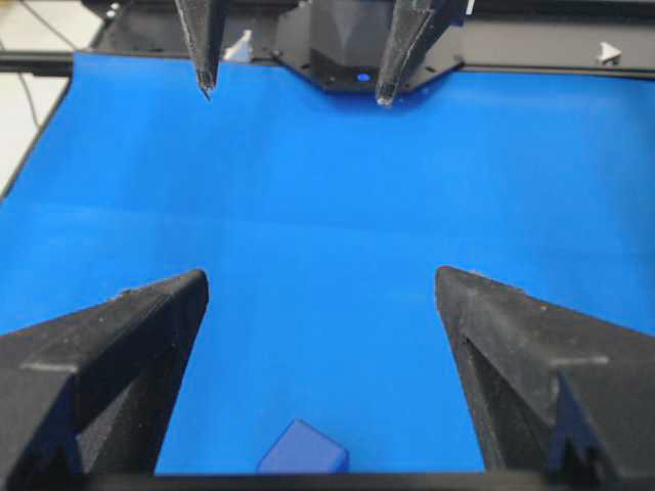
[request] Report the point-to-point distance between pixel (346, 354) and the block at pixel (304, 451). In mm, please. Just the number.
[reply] 105
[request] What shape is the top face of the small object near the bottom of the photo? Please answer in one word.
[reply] Hexagon
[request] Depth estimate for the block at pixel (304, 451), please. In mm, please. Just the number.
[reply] 365
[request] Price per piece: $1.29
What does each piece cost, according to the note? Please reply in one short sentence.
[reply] Each piece costs $1.29.
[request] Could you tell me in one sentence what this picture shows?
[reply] A camera on a gripper looks over a bright blue surface, with dark gripper parts at the edges and a small blue object near the bottom.
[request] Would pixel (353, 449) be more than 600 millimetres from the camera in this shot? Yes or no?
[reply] No.
